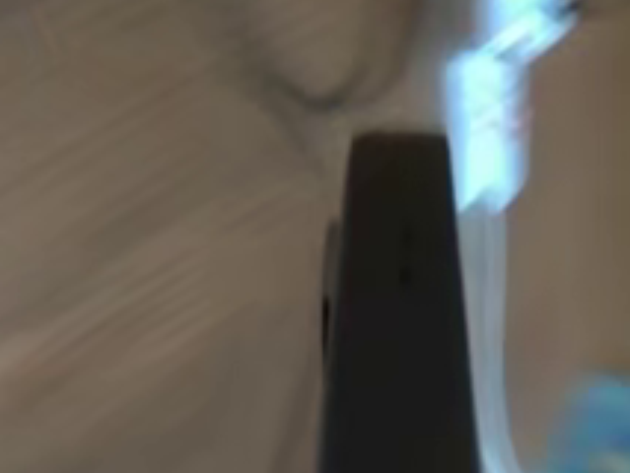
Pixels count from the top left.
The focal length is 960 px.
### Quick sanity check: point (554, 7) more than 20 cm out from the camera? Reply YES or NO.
YES

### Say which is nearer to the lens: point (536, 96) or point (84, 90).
point (84, 90)

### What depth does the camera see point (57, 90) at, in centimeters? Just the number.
30.6

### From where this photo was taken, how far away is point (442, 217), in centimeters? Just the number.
11.1

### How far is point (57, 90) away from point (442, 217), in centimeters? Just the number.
22.1

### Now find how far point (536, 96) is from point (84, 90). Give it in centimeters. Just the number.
46.5

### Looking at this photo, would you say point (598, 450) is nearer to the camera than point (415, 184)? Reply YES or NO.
NO

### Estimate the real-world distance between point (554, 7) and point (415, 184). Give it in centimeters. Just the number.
45.6

